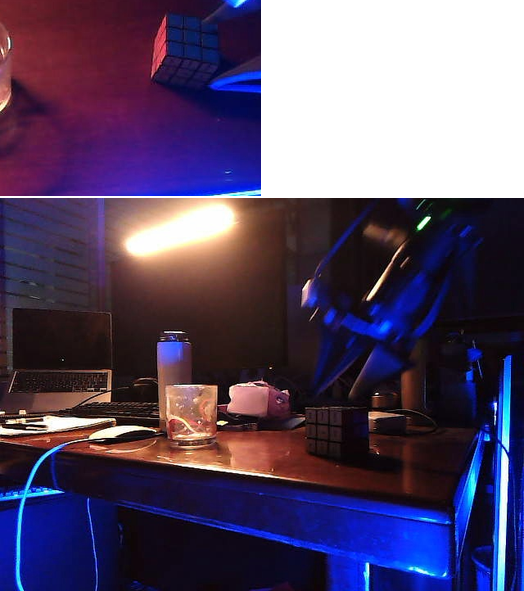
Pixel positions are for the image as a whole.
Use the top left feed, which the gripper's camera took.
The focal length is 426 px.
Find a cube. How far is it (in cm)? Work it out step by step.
Location: (187, 52)
Opposite edges: (182, 88), (192, 17)
Apparent size = sqrt((192 - 182)**2 + (88 - 17)**2) = 72 px
True size ~ 8.2 cm
Distance = focal length * true size / apparent size = 426 * 8.2 / 72 = 48.5 cm
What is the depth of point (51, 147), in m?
0.440
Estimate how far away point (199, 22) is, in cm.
47.2
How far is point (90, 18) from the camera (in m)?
0.536
